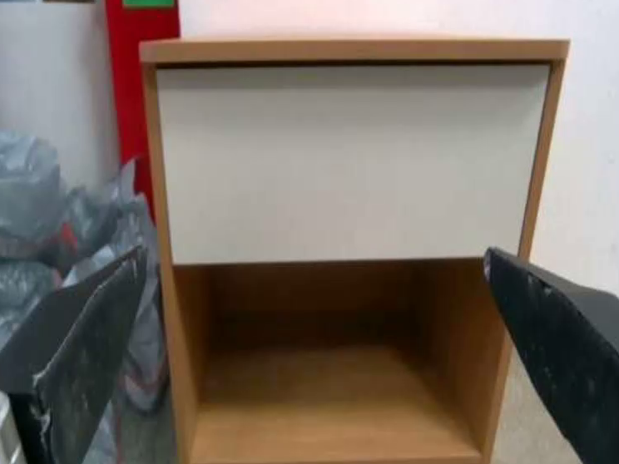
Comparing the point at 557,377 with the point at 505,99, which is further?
the point at 505,99

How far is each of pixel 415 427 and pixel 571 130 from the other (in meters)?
0.522

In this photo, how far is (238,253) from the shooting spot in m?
0.412

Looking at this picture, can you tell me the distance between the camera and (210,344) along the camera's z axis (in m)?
0.673

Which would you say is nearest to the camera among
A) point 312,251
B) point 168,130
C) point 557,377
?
point 557,377

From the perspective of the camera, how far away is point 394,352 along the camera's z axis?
0.685 meters

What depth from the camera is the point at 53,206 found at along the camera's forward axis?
27.89 inches

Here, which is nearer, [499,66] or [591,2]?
[499,66]

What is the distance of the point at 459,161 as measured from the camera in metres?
0.407

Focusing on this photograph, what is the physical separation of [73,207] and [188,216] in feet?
1.809

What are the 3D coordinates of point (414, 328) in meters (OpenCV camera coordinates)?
(0.188, 0.131, 0.744)

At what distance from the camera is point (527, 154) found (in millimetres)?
412

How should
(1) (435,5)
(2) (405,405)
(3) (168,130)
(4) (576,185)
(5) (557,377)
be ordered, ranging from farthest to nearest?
(4) (576,185), (1) (435,5), (2) (405,405), (3) (168,130), (5) (557,377)

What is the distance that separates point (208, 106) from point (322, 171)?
0.115 metres

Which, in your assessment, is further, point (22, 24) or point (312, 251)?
point (22, 24)

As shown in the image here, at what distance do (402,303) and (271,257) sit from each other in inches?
17.50

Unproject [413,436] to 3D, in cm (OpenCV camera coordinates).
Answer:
(13.8, 20.6, 54.8)

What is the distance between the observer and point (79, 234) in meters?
0.786

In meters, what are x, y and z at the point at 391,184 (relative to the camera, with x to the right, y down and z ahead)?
(0.079, -0.035, 0.406)

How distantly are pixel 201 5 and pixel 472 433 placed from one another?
2.068 ft

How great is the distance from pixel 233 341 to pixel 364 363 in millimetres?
224

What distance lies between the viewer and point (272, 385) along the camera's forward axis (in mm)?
615

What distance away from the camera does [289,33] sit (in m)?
0.687
